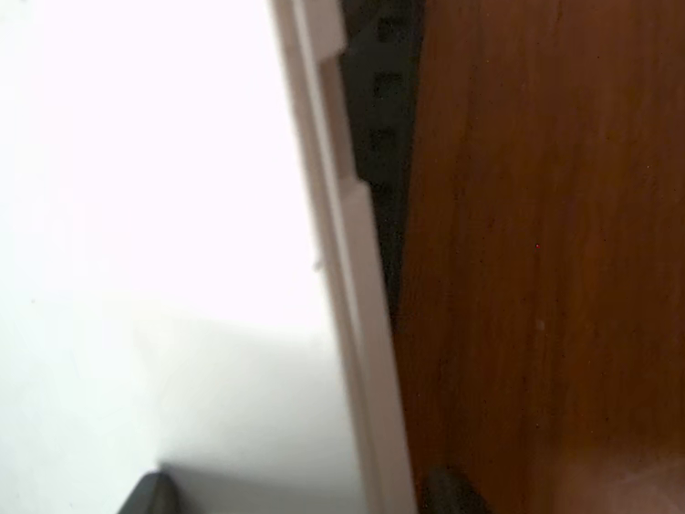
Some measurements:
How much distance separates the camera from the spot at pixel (493, 454)? -> 153 mm
Give the depth of the spot at pixel (667, 291) relative to the camera. -> 127 mm
Report the point-to-point distance between the spot at pixel (493, 454) and the spot at pixel (548, 481). -> 13 mm
How far off is the spot at pixel (444, 38) from whoever took this picture? -> 152 mm
Quick one: the spot at pixel (496, 190) or the spot at pixel (621, 22), which is farther out from the camera? -> The spot at pixel (496, 190)
What's the z-distance of the spot at pixel (548, 481) from the camera? -> 145 mm
How much distance separates the camera from the spot at pixel (627, 221)? -> 130 mm
how far apart the spot at pixel (627, 221) and the spot at pixel (496, 190) -> 29 mm
